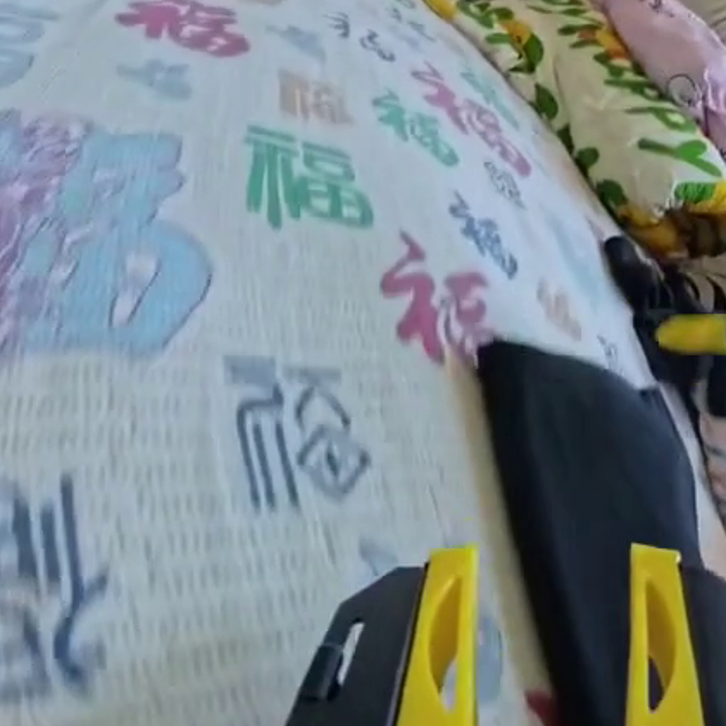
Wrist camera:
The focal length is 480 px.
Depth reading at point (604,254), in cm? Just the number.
81.5
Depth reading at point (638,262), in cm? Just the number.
75.2
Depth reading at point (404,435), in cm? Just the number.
28.9
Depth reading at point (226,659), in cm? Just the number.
17.2
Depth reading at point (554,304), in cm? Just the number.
52.8
